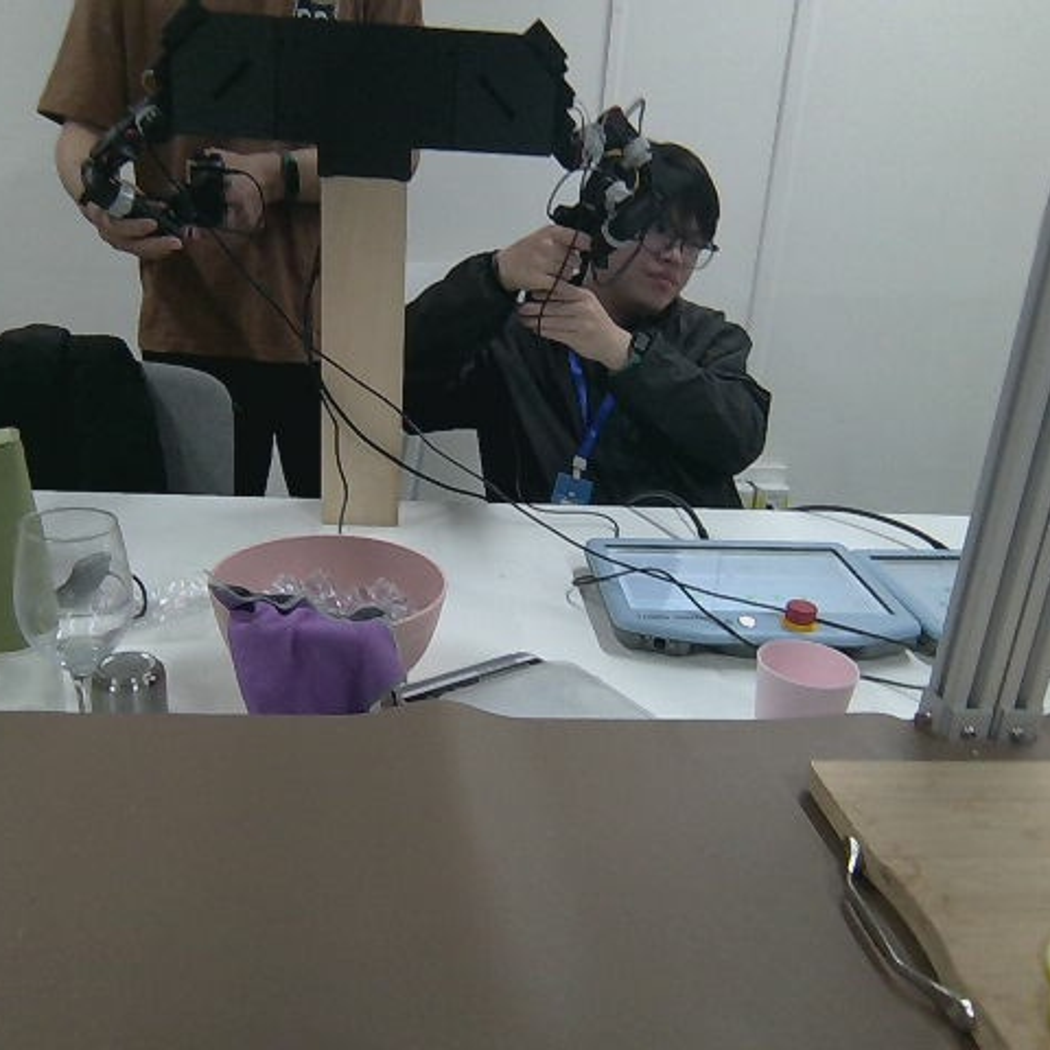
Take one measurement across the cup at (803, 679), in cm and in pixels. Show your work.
Real size ≈ 7.8 cm
Endpoints: (757, 679), (858, 679)
Size in pixels = 858 - 757 = 101 px
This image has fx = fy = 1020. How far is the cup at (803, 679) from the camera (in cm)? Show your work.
Distance from the camera = focal length * real size / size in pixels = 1020 * 7.8 / 101 = 78.8 cm
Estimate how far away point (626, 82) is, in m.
2.342
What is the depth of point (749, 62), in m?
2.350
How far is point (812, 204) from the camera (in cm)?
246.9
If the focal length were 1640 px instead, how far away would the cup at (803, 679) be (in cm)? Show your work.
Distance from the camera = focal length * real size / size in pixels = 1640 * 7.8 / 101 = 126.7 cm
